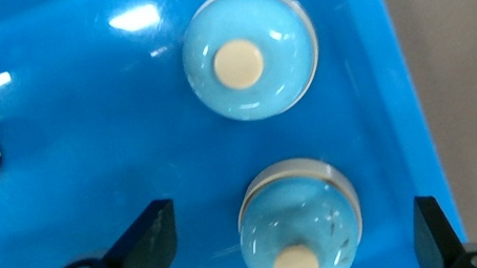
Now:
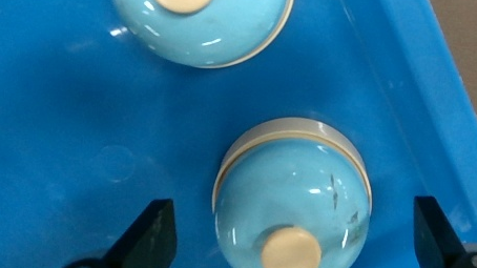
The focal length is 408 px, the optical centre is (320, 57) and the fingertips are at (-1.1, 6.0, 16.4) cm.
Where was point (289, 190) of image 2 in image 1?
[298, 217]
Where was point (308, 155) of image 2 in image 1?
[314, 191]
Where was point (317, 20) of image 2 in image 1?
[332, 87]
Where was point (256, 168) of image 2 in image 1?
[276, 197]
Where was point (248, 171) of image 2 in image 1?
[269, 199]
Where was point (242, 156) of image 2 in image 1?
[265, 186]
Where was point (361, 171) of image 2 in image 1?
[355, 205]
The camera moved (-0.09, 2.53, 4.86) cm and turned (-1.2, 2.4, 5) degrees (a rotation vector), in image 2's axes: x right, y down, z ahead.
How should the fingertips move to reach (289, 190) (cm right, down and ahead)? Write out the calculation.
Match in image 1: (298, 217)
Lens distortion: small
Corrected for the turn = (298, 217) rotated by (1.2, -2.4, -5) degrees = (295, 210)
Disparity in y = 210 - 190 = 20 px
Pixels from centre = 210 - 57 = 153 px
Depth = (focal length * move down - pixels from centre * move ahead) / disparity = (408 * 2.53 - 153 * 4.86) / 20 = (1032.24 - 743.58) / 20 = 288.66 / 20 = 14.4 cm
Right of the camera = (x - centre x) * depth / focal length = (289 - 320) * 14.4 / 408 = -1.1 cm
Down from the camera = (y - centre y) * depth / focal length = (190 - 57) * 14.4 / 408 = 4.7 cm
From the fingertips = (right, down, depth) - fingertips = (-1.1, 4.7, 14.4) - (-1.1, 6.0, 16.4) = (0.0, -1.3, -2.0) cm
Would the fingertips close on that exact spot? maybe
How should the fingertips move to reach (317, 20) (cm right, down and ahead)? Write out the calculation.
Match in image 1: (332, 87)
Lens distortion: small
Corrected for the turn = (332, 87) rotated by (1.2, -2.4, -5) degrees = (317, 78)
Disparity in y = 78 - 20 = 58 px
Pixels from centre = 78 - 57 = 21 px
Depth = (focal length * move down - pixels from centre * move ahead) / disparity = (408 * 2.53 - 21 * 4.86) / 58 = (1032.24 - 102.06) / 58 = 930.18 / 58 = 16.0 cm
Right of the camera = (x - centre x) * depth / focal length = (317 - 320) * 16.0 / 408 = -0.1 cm
Down from the camera = (y - centre y) * depth / focal length = (20 - 57) * 16.0 / 408 = -1.5 cm
From the fingertips = (right, down, depth) - fingertips = (-0.1, -1.5, 16.0) - (-1.1, 6.0, 16.4) = (1.0, -7.5, -0.4) cm
Would the fingertips close on that exact spot? no
